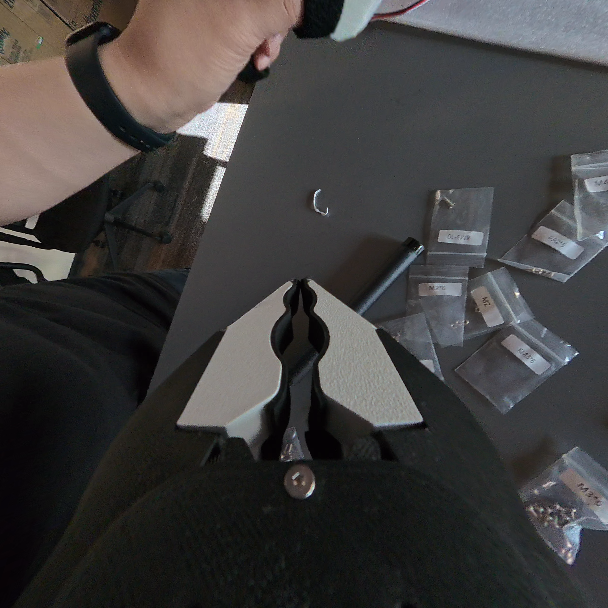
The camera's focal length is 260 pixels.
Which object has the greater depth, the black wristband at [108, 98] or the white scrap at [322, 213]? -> the white scrap
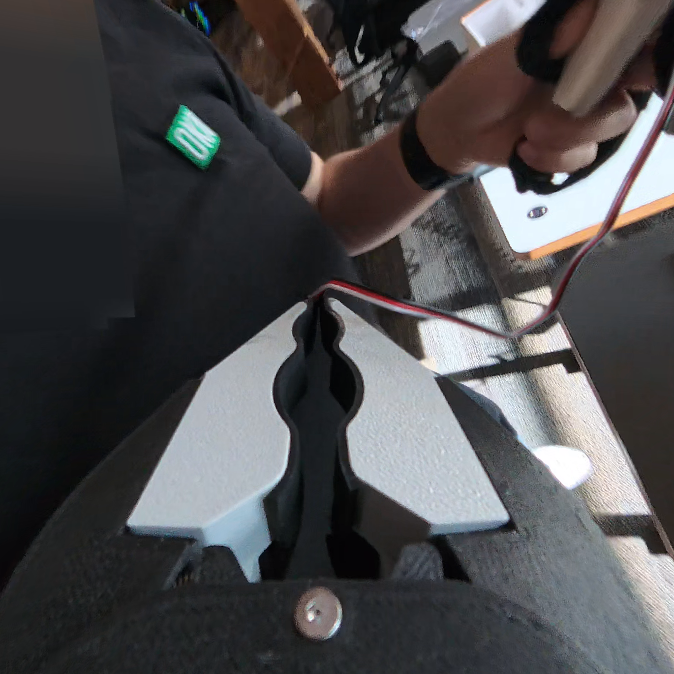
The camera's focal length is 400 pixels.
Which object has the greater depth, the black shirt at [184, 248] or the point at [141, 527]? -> the black shirt at [184, 248]
